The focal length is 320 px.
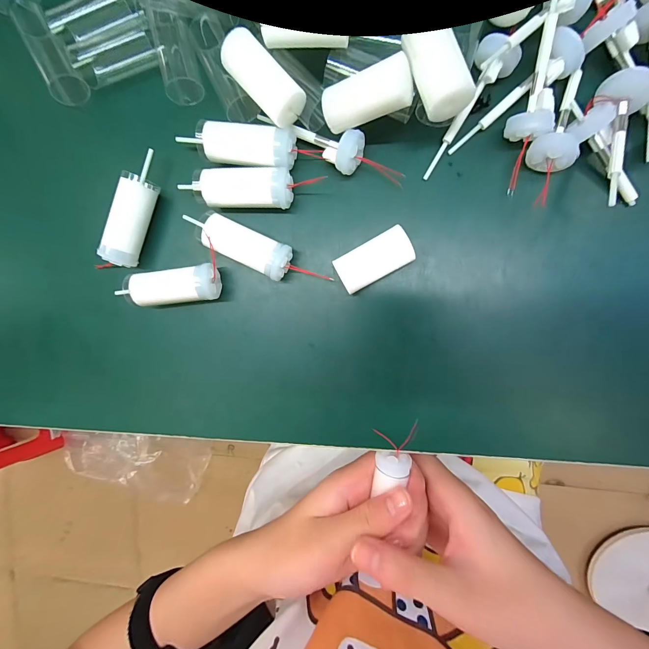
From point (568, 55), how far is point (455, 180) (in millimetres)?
67

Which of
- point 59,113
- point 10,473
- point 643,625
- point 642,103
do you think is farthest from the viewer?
point 10,473

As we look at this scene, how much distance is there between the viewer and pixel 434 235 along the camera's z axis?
0.585ft

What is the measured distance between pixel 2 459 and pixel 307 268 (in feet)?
3.880

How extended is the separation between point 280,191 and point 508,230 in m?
0.125

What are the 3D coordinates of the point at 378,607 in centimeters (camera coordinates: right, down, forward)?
(3.5, 18.3, 20.6)

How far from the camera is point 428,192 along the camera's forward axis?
0.577 feet

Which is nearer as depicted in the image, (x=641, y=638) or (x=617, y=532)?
(x=641, y=638)

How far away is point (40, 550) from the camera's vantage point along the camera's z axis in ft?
3.799

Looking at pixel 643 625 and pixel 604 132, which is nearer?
pixel 604 132

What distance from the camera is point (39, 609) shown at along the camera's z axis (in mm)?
1228

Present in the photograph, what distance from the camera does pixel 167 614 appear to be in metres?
0.224

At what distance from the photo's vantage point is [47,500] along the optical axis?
113.2 cm

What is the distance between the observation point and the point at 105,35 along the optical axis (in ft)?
0.666

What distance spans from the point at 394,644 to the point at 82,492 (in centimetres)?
138.3

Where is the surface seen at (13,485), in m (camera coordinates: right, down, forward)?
(-1.080, 0.560, 1.106)

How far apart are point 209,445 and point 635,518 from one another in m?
1.226

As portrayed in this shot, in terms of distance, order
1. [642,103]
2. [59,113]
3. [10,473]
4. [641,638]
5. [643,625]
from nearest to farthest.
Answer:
1. [642,103]
2. [641,638]
3. [59,113]
4. [643,625]
5. [10,473]

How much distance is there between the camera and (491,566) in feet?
0.548

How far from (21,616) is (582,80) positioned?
207.6 cm

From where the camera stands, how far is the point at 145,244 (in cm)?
20.0

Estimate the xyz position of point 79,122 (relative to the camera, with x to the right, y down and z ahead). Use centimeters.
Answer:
(-16.4, -13.5, 21.3)

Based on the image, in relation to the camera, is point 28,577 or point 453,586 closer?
point 453,586
